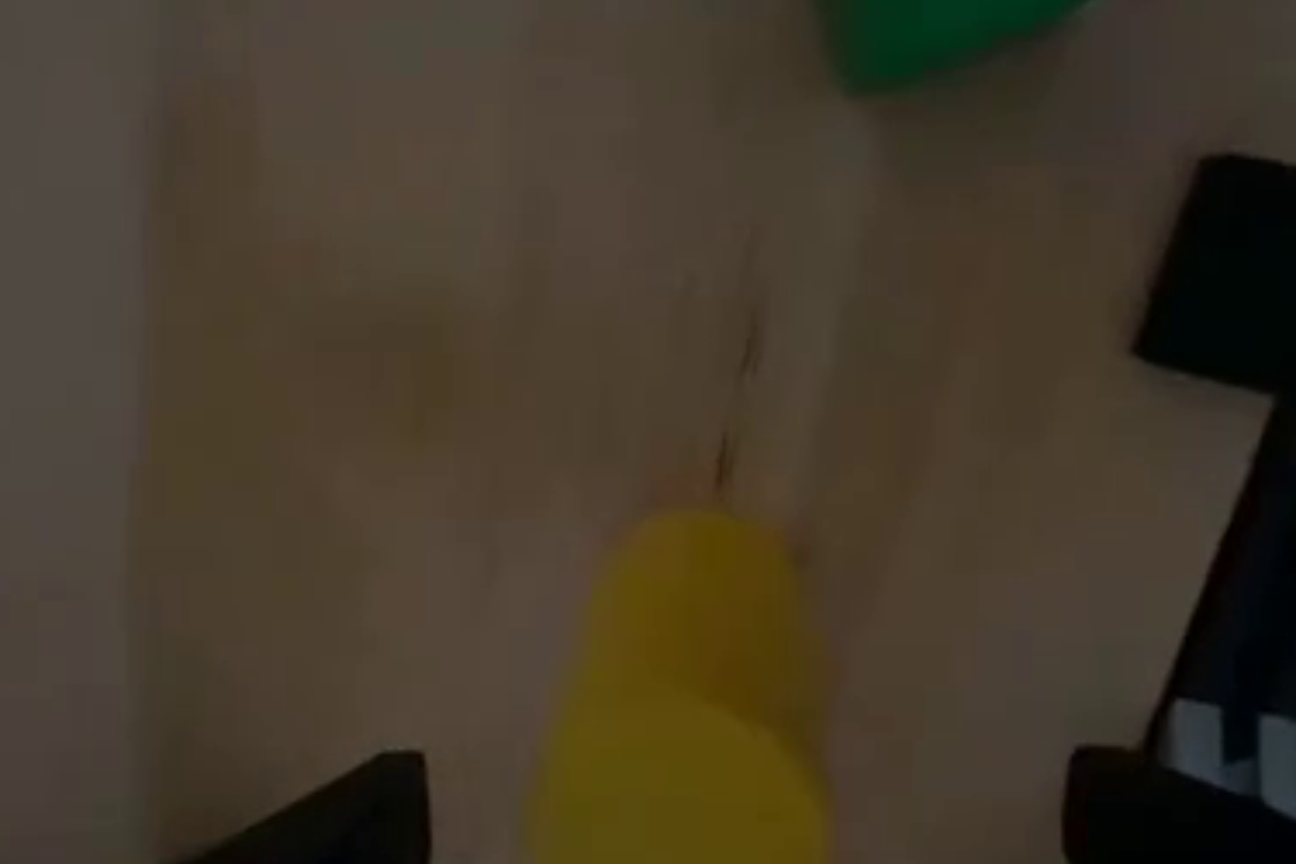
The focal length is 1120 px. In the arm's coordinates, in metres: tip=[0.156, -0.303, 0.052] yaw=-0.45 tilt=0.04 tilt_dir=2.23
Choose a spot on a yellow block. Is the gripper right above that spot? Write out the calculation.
Yellow block: at (682, 824)
Where the gripper would land: (756, 792)
Error right in the image ≈ -0.007 m
Error up in the image ≈ 0.001 m
Image right, in the arm's axes = (cos(yaw), sin(yaw)) = (cos(-0.45), sin(-0.45)) = (0.900, -0.435)
Image up, in the arm's axes = (-sin(yaw), cos(yaw)) = (0.435, 0.900)
Move = error right · image right + error up · image up = -0.007 · (0.900, -0.435) + 0.001 · (0.435, 0.900) = (-0.006, 0.004) m
Goal = tip + move = (0.156, -0.303) + (-0.006, 0.004) = (0.150, -0.299) m
Distance to move = √((-0.006)² + 0.004²) = 0.007 m
Lined up (within 0.02 m)? 0.007 < 0.02, so yes
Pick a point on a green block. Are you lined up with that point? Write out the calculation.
Green block: at (917, 19)
Where the gripper would land: (756, 792)
Error right in the image ≈ 0.014 m
Error up in the image ≈ 0.071 m
Image right, in the arm's axes = (cos(yaw), sin(yaw)) = (cos(-0.45), sin(-0.45)) = (0.900, -0.435)
Image up, in the arm's axes = (-sin(yaw), cos(yaw)) = (0.435, 0.900)
Move = error right · image right + error up · image up = 0.014 · (0.900, -0.435) + 0.071 · (0.435, 0.900) = (0.043, 0.058) m
Goal = tip + move = (0.156, -0.303) + (0.043, 0.058) = (0.199, -0.245) m
Distance to move = √(0.043² + 0.058²) = 0.072 m
Lined up (within 0.02 m)? 0.072 ≥ 0.02, so no
